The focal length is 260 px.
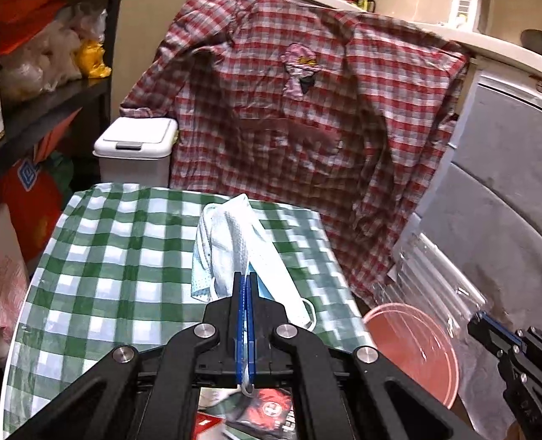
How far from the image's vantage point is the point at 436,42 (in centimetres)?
40.2

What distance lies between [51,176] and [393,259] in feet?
2.94

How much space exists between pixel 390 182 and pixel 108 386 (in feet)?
2.07

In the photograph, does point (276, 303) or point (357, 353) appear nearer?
point (357, 353)

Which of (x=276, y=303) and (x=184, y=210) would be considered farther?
(x=184, y=210)

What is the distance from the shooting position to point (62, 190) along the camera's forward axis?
1.797 ft

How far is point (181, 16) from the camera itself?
0.50m

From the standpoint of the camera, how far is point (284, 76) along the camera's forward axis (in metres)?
0.61

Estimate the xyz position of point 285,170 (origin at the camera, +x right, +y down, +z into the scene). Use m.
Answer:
(0.044, -0.144, 0.747)

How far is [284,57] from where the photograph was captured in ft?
1.93

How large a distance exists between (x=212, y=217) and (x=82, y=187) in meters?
0.78

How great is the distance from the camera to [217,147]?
775 millimetres

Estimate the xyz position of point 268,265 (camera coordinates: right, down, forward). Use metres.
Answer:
(-0.001, 0.027, 0.155)

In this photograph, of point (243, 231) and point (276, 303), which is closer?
point (276, 303)

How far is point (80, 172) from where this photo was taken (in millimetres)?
668

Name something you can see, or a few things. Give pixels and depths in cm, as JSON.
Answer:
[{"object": "green checked table", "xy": [119, 260], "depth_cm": 31.0}, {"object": "red plaid shirt", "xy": [309, 130], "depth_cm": 64.7}, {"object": "white lidded bin", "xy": [136, 151], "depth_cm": 50.8}]

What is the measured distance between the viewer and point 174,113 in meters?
0.67

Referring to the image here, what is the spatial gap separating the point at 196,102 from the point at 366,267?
68.9 centimetres
